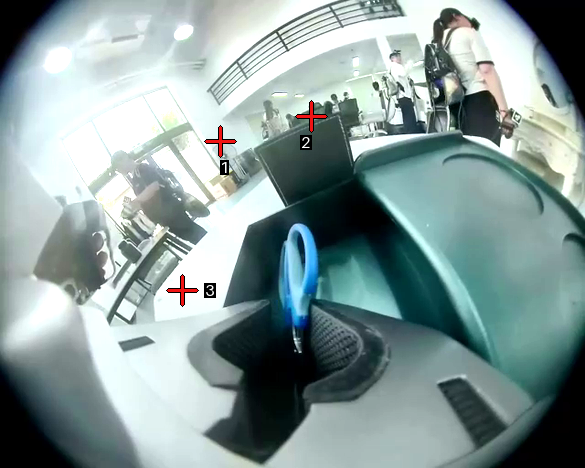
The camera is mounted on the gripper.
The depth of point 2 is 9.1 ft.
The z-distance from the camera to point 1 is 13.1 ft.
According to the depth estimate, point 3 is 0.7 ft from the camera.
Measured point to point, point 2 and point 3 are 13.0 ft apart.
